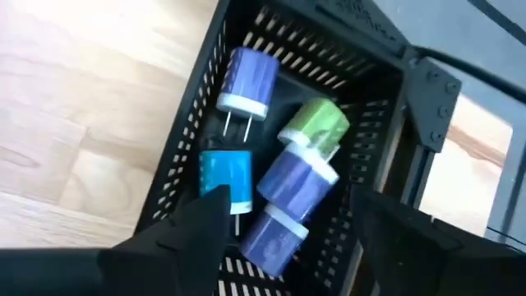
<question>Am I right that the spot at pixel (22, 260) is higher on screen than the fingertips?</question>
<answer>No.</answer>
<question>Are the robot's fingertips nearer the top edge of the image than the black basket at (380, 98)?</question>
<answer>No.</answer>
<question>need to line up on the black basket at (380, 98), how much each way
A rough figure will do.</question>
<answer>6cm to the right and 3cm up.</answer>
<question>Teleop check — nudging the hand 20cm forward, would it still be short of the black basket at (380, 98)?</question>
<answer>No.</answer>
